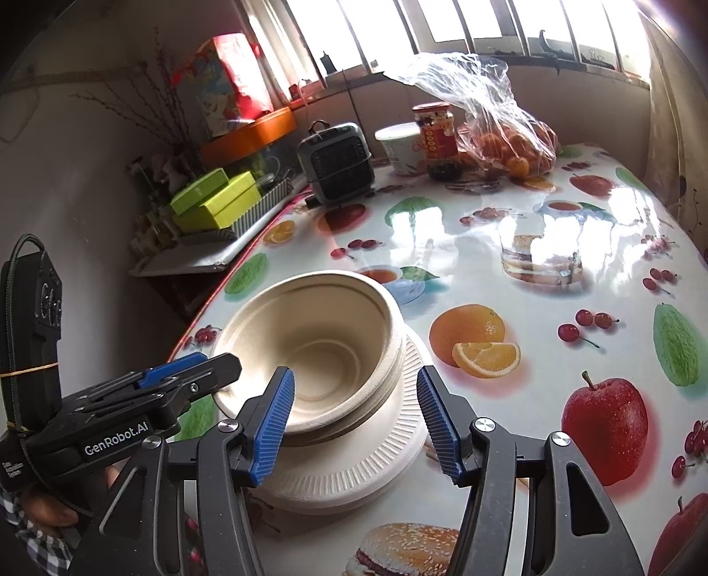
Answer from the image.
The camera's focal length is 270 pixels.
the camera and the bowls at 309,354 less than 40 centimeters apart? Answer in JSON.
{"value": true}

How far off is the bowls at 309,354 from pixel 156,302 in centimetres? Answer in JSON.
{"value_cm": 109.3}

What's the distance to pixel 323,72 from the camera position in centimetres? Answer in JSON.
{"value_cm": 56.7}

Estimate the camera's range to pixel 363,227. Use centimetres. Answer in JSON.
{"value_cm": 38.4}

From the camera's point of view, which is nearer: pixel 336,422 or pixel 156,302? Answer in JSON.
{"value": "pixel 336,422"}

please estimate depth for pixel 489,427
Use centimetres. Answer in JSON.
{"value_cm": 7.2}

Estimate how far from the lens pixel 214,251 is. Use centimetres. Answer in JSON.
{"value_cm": 55.5}

